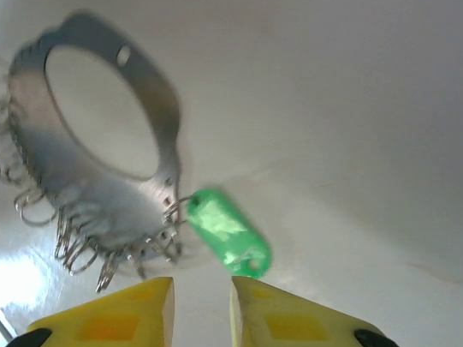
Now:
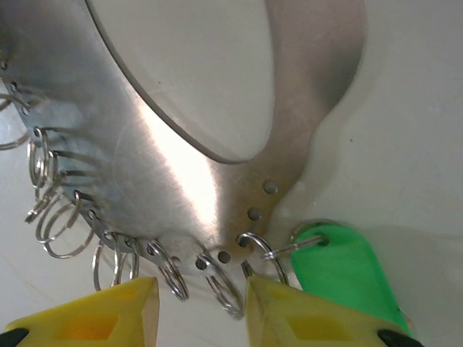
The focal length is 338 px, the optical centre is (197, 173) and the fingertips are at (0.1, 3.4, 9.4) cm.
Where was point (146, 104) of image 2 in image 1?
[108, 170]
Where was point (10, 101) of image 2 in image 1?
[44, 195]
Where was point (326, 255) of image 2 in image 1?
[204, 213]
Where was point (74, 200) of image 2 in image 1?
[85, 241]
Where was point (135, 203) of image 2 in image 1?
[116, 227]
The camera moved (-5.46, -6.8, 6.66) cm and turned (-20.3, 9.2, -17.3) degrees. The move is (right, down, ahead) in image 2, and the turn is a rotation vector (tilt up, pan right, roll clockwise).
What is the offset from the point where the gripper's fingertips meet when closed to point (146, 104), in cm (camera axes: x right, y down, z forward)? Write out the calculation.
In image 1: (108, 170)
Lens distortion: small
Without the rotation = (108, 170) rotated by (20.3, -9.2, 17.3) degrees = (62, 1)
Shift in y = 1 - 104 = -103 px
Pixels from centre = 1 - 173 = -172 px
Depth = (focal length * move down - pixels from centre * move ahead) / shift = (338 * (-6.8) - (-172) * 6.66) / (-103) = (-2298.4 - (-1145.52)) / (-103) = -1152.88 / (-103) = 11.2 cm
Right of the camera = (x - centre x) * depth / focal length = (146 - 197) * 11.2 / 338 = -1.7 cm
Down from the camera = (y - centre y) * depth / focal length = (104 - 173) * 11.2 / 338 = -2.3 cm
Offset = (right, down, depth) - fingertips = (-1.7, -2.3, 11.2) - (0.1, 3.4, 9.4) = (-1.8, -5.7, 1.8) cm
Between the fingers? no
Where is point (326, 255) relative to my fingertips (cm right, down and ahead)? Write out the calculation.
In image 1: (204, 213)
Lens distortion: small
Without the rotation = (204, 213) rotated by (20.3, -9.2, 17.3) degrees = (155, 85)
Shift in x = 155 - 326 = -171 px
Pixels from centre = 155 - 197 = -42 px
Depth = (focal length * move right - pixels from centre * move ahead) / shift = (338 * (-5.46) - (-42) * 6.66) / (-171) = (-1845.48 - (-279.72)) / (-171) = -1565.76 / (-171) = 9.2 cm
Right of the camera = (x - centre x) * depth / focal length = (326 - 197) * 9.2 / 338 = 3.5 cm
Down from the camera = (y - centre y) * depth / focal length = (255 - 173) * 9.2 / 338 = 2.2 cm
Offset = (right, down, depth) - fingertips = (3.5, 2.2, 9.2) - (0.1, 3.4, 9.4) = (3.4, -1.2, -0.2) cm
Between the fingers? maybe
